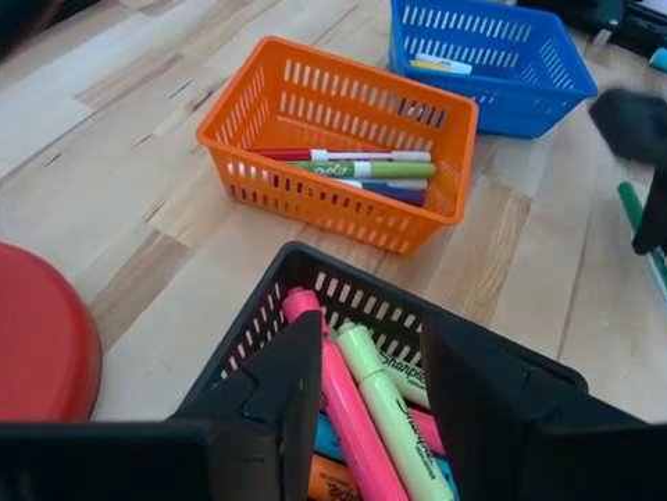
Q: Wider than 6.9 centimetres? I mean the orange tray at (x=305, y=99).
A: yes
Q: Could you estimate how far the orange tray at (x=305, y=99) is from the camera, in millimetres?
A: 329 millimetres
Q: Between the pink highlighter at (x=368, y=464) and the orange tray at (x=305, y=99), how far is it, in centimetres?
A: 24.8 centimetres
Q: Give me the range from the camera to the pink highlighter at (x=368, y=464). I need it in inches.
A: 7.3 inches
